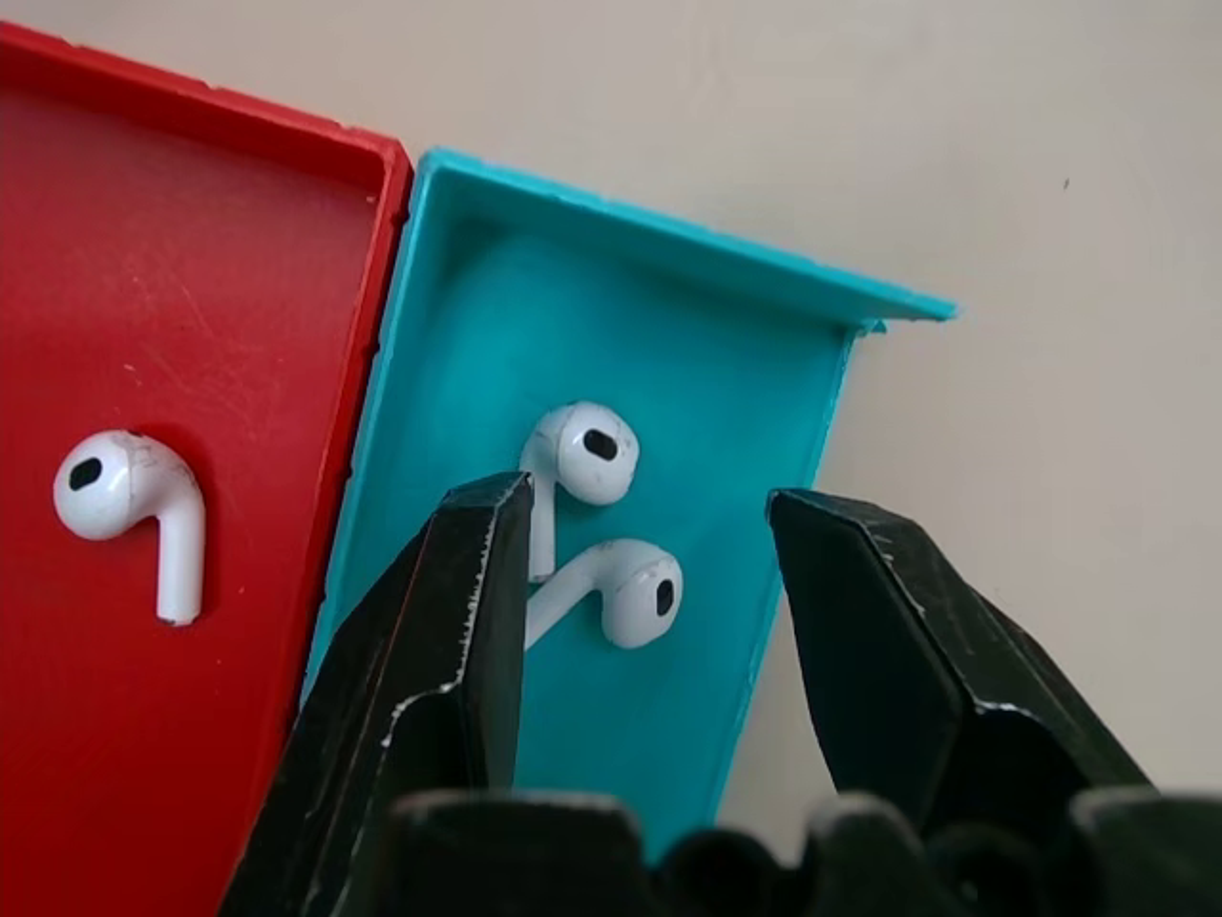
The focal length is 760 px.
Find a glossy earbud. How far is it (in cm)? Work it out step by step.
Pixel: (638, 577)
Edge pixels: (604, 543), (604, 633)
Size in pixels = 633 - 543 = 90 px
Physical size ~ 1.5 cm
Depth = focal length * physical size / size in pixels = 760 * 1.5 / 90 = 12.7 cm
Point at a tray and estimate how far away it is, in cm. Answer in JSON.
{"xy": [201, 234], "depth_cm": 11.3}
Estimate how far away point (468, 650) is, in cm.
6.3
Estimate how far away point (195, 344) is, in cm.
11.5
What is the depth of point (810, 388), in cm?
12.7
